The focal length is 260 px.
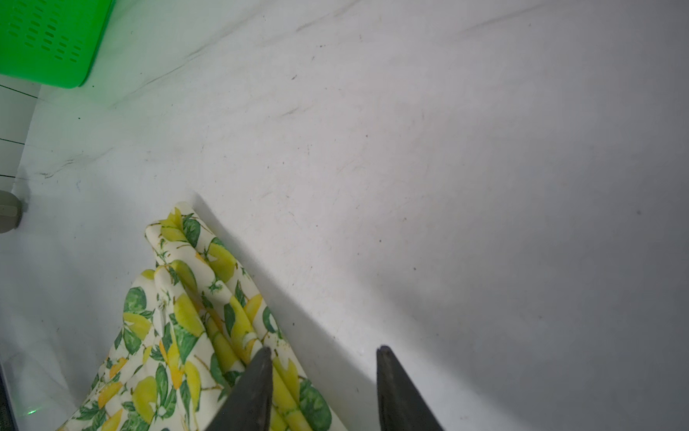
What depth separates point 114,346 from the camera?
19.5 cm

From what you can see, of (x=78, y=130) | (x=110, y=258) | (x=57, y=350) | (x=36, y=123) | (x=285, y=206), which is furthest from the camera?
(x=36, y=123)

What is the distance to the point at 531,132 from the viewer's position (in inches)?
4.42

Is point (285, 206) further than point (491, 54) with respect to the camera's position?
Yes

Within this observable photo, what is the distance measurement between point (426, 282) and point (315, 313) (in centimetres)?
6.2

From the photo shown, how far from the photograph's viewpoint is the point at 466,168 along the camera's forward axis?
0.120 meters

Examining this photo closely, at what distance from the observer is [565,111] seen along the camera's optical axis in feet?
0.356

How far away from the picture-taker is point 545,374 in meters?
0.105

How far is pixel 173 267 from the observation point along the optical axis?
0.146 meters

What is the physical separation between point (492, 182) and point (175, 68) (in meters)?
0.263

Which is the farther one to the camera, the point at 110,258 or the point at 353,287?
the point at 110,258

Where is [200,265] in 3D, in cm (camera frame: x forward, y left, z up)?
(15.0, 8.7, -2.8)

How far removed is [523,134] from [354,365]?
0.125m

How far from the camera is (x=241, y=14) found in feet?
0.618

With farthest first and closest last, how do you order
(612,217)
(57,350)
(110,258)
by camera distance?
1. (57,350)
2. (110,258)
3. (612,217)

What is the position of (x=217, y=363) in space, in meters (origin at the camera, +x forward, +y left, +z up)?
(0.130, 0.066, -0.071)

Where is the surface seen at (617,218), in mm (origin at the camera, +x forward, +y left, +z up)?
(101, -96, -1)

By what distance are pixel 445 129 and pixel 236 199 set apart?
13.5cm

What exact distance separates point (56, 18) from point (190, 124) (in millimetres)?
225

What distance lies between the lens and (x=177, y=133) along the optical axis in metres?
0.210

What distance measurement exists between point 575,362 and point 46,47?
489mm

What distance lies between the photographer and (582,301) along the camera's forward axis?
0.103 metres

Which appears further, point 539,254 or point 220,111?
point 220,111
